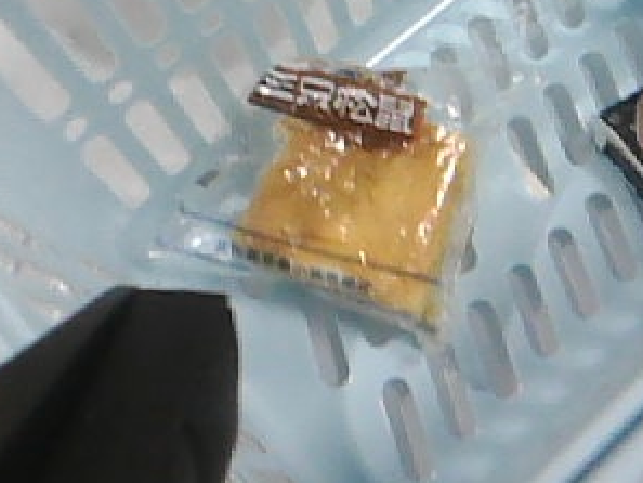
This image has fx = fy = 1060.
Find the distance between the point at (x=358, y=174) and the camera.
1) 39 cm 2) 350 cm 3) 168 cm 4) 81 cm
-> 1)
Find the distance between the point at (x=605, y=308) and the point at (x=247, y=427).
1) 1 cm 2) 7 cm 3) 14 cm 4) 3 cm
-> 3)
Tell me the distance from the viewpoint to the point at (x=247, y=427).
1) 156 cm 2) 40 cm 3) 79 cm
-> 2)
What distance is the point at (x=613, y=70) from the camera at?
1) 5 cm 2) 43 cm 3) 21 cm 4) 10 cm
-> 2)
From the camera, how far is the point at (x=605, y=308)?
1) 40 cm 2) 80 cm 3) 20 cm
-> 1)
